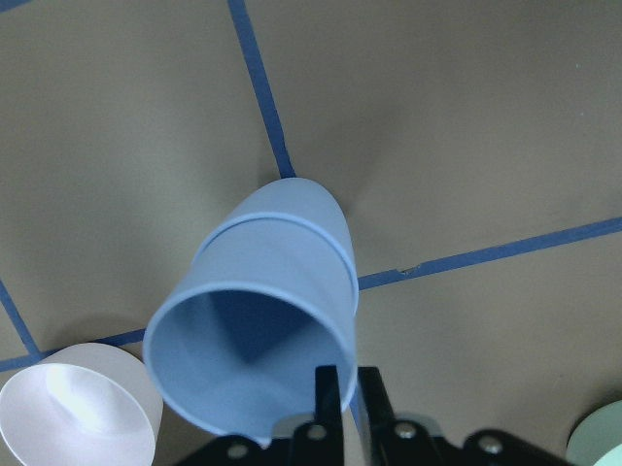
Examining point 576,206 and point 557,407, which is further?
point 557,407

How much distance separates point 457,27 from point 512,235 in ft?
0.442

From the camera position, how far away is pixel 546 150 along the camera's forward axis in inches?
10.92

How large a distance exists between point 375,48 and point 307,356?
18.0cm

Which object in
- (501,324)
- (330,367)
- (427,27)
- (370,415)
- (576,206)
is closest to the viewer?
(370,415)

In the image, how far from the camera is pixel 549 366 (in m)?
0.328

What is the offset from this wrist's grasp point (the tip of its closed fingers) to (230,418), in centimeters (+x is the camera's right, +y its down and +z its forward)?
(-4.4, 1.6, 1.9)

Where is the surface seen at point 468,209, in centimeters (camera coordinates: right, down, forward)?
(10.1, -1.5, 29.4)

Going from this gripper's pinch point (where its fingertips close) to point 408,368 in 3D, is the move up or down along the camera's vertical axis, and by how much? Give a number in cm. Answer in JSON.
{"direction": "down", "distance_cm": 4.4}

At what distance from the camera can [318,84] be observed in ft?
0.903

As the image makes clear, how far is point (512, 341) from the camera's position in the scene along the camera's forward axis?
32.3 centimetres

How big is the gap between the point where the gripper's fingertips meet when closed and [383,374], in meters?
0.192

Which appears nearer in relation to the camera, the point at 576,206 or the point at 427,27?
the point at 427,27

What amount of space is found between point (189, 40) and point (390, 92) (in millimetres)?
125

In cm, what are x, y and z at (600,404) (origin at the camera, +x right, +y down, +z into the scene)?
(21.4, 12.8, 33.5)

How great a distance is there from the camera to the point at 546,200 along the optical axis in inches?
11.32

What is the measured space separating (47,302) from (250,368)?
224 millimetres

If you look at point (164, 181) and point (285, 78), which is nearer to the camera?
point (285, 78)

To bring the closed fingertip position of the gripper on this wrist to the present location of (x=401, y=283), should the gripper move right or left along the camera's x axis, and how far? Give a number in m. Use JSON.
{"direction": "right", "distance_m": 0.050}

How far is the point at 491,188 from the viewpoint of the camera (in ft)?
0.945

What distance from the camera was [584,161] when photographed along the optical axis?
0.278 metres

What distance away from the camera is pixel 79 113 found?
0.292 metres

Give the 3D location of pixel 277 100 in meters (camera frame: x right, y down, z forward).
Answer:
(-0.022, -0.082, 0.280)

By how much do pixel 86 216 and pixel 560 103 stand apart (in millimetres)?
316

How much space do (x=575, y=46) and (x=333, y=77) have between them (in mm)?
139

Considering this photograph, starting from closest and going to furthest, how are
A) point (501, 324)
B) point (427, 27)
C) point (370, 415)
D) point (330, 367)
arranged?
point (370, 415) < point (330, 367) < point (427, 27) < point (501, 324)

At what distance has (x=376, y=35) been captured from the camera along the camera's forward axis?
264mm
